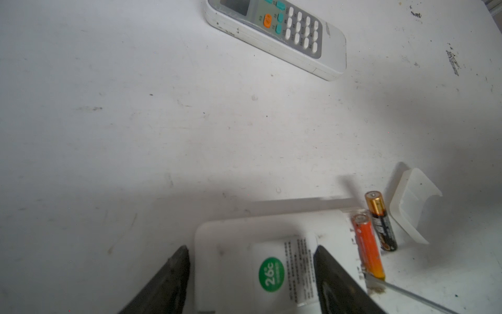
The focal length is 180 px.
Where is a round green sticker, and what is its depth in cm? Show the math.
Position in the image: (271, 275)
Opposite edges: (258, 274), (284, 274)
Span in pixels = 284 - 258 = 26 px
Real span ≈ 1.4 cm
Depth = focal length · real span / span in pixels = 180 · 1.4 / 26 = 9.7 cm
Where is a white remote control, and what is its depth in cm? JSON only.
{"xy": [271, 24], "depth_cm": 14.8}
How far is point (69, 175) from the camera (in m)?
0.092
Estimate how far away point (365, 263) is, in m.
0.117
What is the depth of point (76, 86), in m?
0.104
